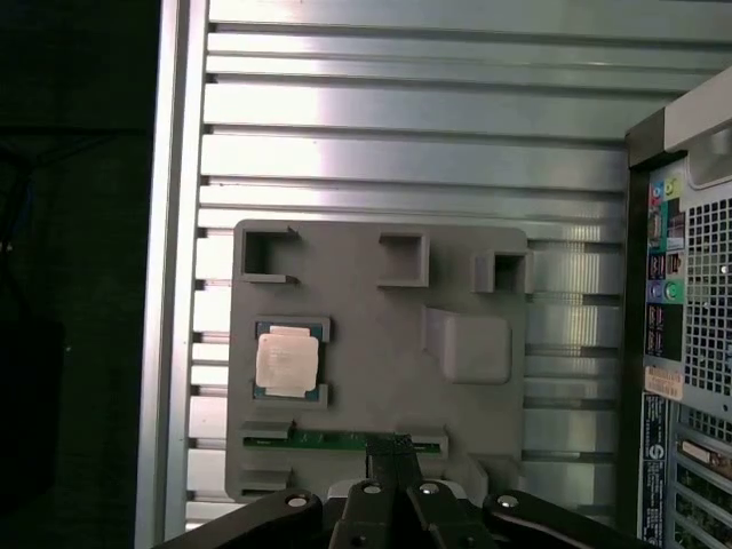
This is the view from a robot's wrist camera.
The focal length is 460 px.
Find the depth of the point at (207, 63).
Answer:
Approximately 0.349 metres.
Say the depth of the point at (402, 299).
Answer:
That's 0.337 metres.
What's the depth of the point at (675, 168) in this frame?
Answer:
Around 0.300 metres.
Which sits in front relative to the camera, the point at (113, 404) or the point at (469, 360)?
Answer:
I'd say the point at (469, 360).
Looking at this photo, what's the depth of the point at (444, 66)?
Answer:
It's 0.348 metres away.
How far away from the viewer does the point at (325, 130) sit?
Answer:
Close to 0.348 metres.
